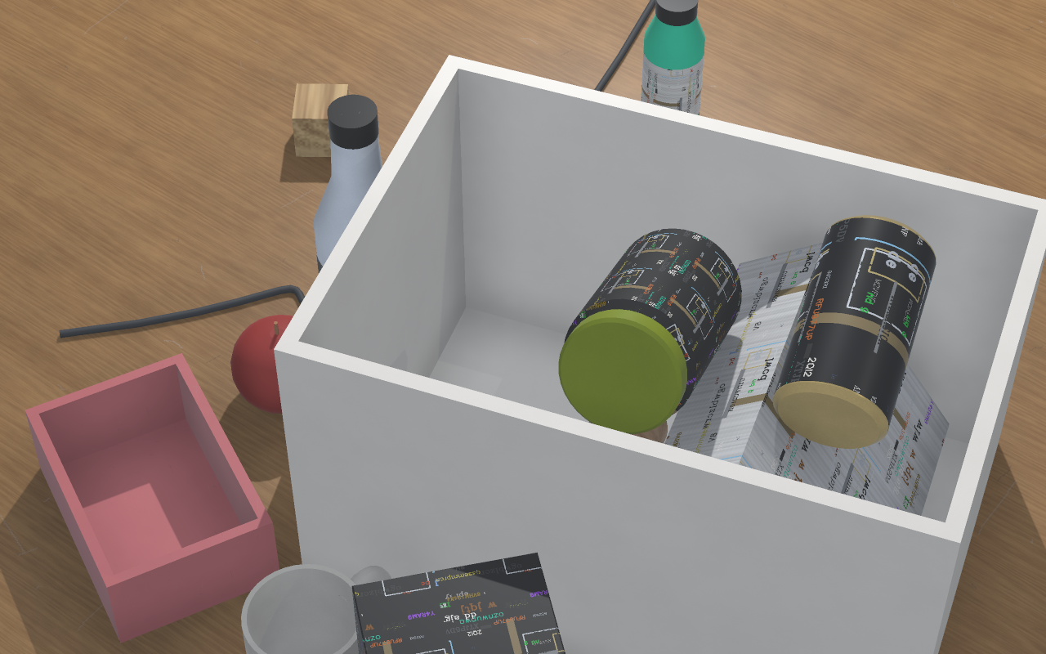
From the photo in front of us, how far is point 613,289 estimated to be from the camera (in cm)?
120.6

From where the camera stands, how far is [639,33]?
5.580 ft

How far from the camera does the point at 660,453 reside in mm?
1136

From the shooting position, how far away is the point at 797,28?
5.591ft

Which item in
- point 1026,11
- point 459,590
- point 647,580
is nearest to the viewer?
point 459,590

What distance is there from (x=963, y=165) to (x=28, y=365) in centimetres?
68.7

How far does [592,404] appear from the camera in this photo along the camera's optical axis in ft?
3.94

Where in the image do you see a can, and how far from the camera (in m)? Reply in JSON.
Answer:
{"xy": [855, 332], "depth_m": 1.202}

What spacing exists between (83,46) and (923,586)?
0.86m

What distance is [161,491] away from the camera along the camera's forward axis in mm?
1394

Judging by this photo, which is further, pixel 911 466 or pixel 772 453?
pixel 911 466

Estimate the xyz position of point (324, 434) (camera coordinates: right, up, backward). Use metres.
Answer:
(-0.112, -0.061, -1.226)

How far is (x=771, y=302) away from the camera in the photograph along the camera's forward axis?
50.91 inches

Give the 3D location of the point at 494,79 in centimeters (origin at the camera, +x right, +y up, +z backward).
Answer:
(-1.7, 15.2, -133.6)

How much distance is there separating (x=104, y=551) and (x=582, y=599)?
0.32 m

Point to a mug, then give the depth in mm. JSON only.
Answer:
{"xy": [304, 611], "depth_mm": 1249}

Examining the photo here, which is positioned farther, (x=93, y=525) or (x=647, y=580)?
(x=93, y=525)

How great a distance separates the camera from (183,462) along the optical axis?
141.0 cm

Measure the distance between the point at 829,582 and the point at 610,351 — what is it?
0.559ft
